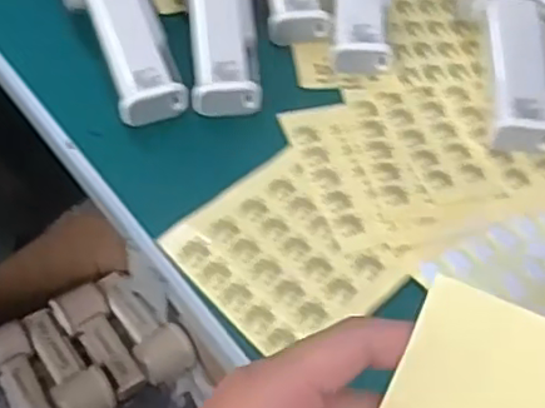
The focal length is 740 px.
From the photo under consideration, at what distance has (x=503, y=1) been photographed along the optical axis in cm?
48.2

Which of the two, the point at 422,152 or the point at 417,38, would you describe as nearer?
the point at 422,152

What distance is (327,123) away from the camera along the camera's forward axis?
45.8 cm

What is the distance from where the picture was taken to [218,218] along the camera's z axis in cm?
41.5

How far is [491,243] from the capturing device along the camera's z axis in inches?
16.54

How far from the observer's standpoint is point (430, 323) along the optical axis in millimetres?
238

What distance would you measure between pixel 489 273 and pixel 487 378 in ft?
0.56

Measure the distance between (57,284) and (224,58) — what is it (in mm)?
714

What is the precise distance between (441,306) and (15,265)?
0.91 metres

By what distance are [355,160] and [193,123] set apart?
10.3 centimetres

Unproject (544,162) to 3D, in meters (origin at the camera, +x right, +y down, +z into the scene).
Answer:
(0.162, -0.026, 0.453)

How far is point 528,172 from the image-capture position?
0.45 m

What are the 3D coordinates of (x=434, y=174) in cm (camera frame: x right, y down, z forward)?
(9.4, -1.8, 44.0)

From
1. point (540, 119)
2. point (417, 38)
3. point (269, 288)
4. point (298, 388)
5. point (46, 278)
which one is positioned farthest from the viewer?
point (46, 278)

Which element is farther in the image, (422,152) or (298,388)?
(422,152)

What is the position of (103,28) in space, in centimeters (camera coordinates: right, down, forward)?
(-10.8, -11.3, 45.9)

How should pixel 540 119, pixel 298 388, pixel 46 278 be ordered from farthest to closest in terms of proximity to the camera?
pixel 46 278 > pixel 540 119 > pixel 298 388

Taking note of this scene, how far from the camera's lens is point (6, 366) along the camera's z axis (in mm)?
864

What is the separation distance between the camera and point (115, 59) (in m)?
0.45

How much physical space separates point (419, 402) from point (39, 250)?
2.972 ft

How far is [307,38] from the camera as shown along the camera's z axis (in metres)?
0.50

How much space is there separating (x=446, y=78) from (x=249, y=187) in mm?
156

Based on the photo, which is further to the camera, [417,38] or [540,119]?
[417,38]
